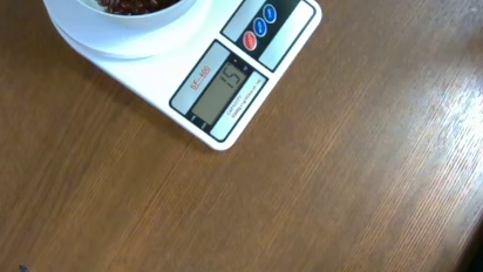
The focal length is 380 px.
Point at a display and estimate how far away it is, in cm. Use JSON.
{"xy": [229, 80], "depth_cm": 31.5}
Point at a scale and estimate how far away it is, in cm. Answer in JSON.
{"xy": [203, 65], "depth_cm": 31.2}
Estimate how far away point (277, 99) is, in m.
0.333
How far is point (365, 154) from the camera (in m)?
0.330
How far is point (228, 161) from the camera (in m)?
0.328
